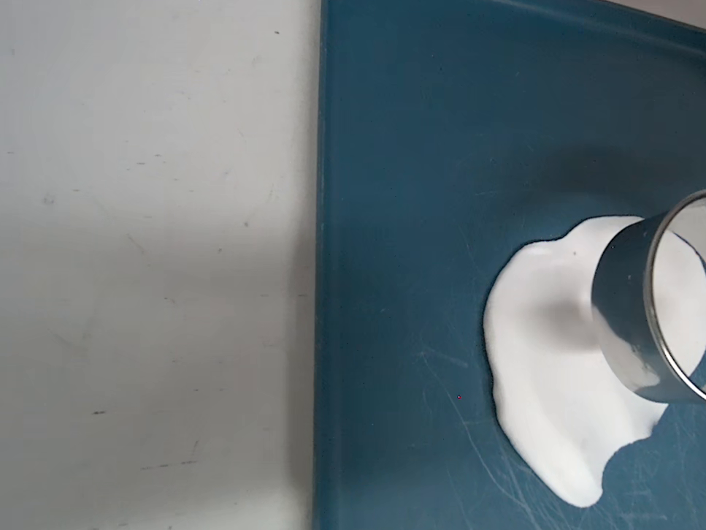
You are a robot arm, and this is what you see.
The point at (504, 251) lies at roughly 21.7 centimeters from the camera.
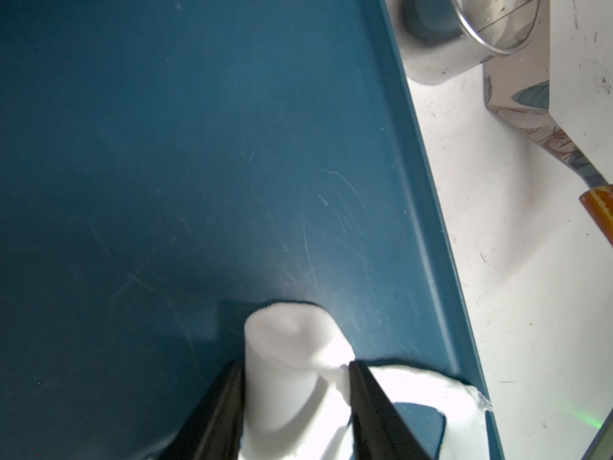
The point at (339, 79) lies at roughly 11.1 centimeters from the camera.
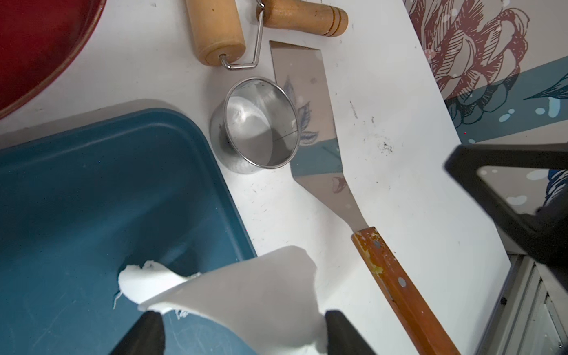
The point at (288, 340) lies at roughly 10.8 centimeters from the camera.
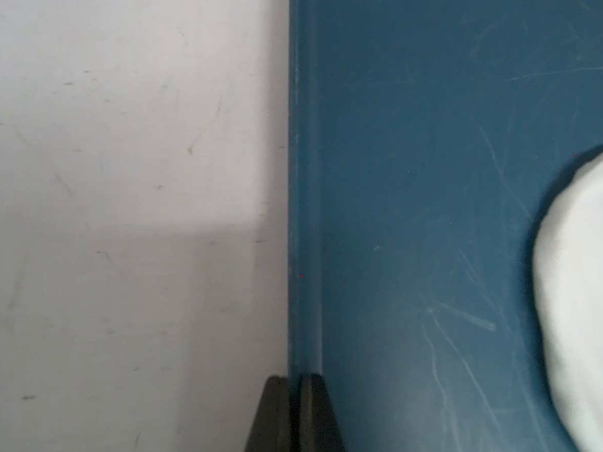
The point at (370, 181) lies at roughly 10.4 centimeters from the camera.
